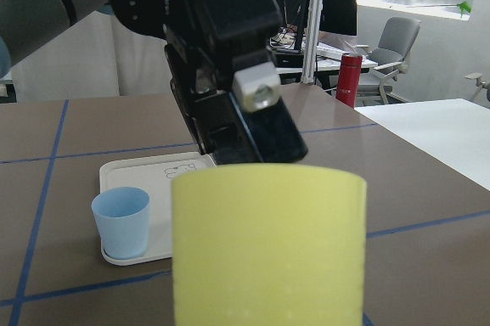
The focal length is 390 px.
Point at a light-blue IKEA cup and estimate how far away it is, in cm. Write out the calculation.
Position in the image: (115, 221)
Edges: (118, 188), (127, 258)
Span in the image = sqrt((127 - 118)^2 + (258 - 188)^2) = 71 px
True span: about 9.9 cm
Depth = focal length * true span / span in the image = 390 * 9.9 / 71 = 54.4 cm
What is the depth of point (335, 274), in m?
0.11
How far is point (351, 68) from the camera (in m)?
1.23
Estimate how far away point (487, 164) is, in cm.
106.0
